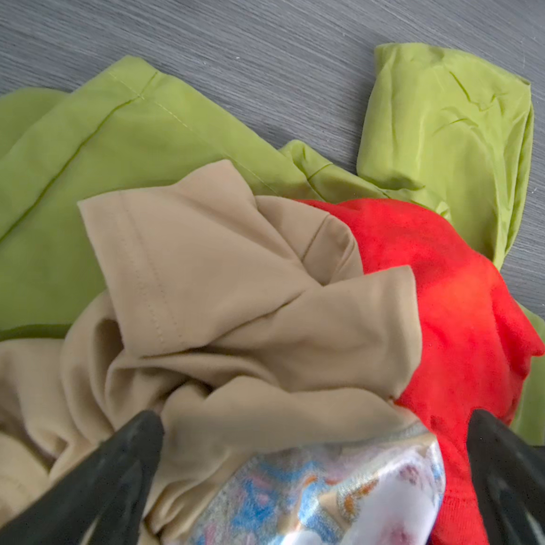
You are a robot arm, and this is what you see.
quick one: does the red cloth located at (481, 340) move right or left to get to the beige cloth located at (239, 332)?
left
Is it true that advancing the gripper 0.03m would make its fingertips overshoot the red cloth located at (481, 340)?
no
